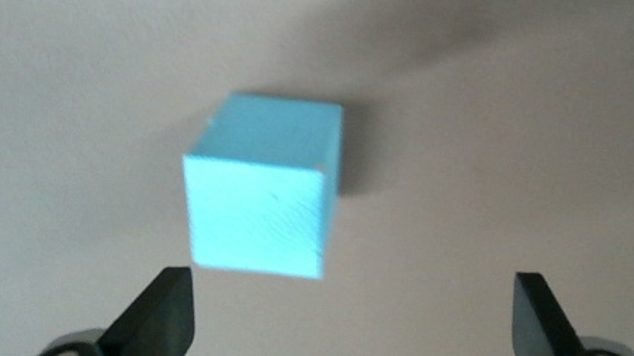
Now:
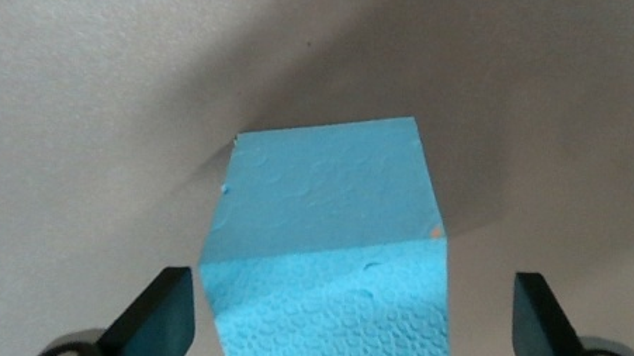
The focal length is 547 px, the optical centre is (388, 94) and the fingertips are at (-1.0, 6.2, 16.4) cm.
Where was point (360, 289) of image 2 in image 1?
[272, 193]
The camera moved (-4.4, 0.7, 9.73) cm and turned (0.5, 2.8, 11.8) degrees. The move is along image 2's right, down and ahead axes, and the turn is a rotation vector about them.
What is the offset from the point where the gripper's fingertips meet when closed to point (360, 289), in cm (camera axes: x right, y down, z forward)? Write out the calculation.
In image 1: (272, 193)
Lens distortion: small
Corrected for the turn = (272, 193) rotated by (-0.5, -2.8, -11.8) degrees = (267, 224)
Parallax in x = 267 - 360 = -93 px
Pixels from centre = 267 - 388 = -121 px
Depth = (focal length * move right - pixels from centre * move ahead) / parallax = (547 * (-4.4) - (-121) * 9.73) / (-93) = (-2406.8 - (-1177.33)) / (-93) = -1229.47 / (-93) = 13.2 cm
Right of the camera = (x - centre x) * depth / focal length = (360 - 388) * 13.2 / 547 = -0.7 cm
Down from the camera = (y - centre y) * depth / focal length = (289 - 94) * 13.2 / 547 = 4.7 cm
From the fingertips = (right, down, depth) - fingertips = (-0.7, 4.7, 13.2) - (-1.0, 6.2, 16.4) = (0.3, -1.5, -3.2) cm
Is that point where the fingertips would close? maybe
